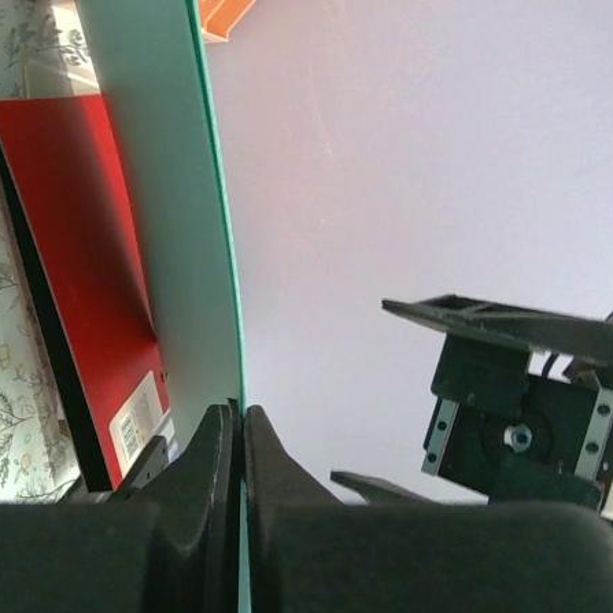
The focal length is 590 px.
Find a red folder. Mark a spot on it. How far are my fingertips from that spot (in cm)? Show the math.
Where the fingertips would meet: pixel (239, 410), depth: about 14.9 cm
Red folder: pixel (58, 158), depth: about 34.6 cm
Forward = object depth - fingertip depth = 34.6 - 14.9 = 19.7 cm
Right of the fingertips: about -11.0 cm
Down from the fingertips: about -12.3 cm
Distance = sqrt(forward^2 + right^2 + down^2) = sqrt(19.7^2 + (-11.0)^2 + (-12.3)^2) = 25.7 cm
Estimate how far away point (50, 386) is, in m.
0.373
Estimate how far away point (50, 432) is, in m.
0.375
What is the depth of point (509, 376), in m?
0.321
